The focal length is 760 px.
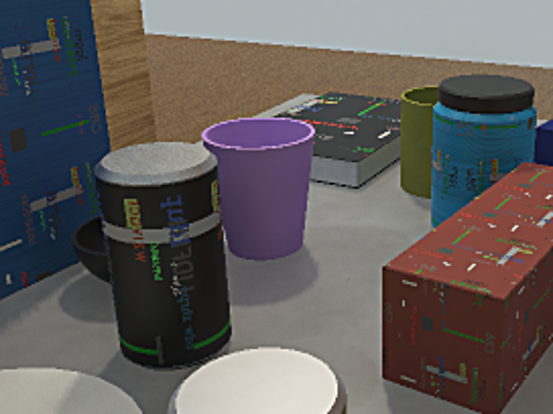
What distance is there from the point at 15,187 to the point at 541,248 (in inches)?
13.89

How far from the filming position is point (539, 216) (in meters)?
0.456

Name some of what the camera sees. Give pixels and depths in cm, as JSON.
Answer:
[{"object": "jar", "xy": [478, 136], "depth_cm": 55.0}, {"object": "cup", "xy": [263, 183], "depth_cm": 55.7}]

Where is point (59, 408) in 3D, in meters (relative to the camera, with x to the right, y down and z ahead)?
(-0.109, 0.105, 0.420)

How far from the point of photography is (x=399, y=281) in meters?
0.403

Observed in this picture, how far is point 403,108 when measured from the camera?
683 mm

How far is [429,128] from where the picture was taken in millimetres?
662

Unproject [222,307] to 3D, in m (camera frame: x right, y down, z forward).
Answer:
(-0.030, 0.060, 0.464)

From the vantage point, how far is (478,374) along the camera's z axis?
38.9cm

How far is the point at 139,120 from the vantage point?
4.007ft

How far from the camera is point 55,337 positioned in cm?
50.6

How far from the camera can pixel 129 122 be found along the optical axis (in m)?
1.202
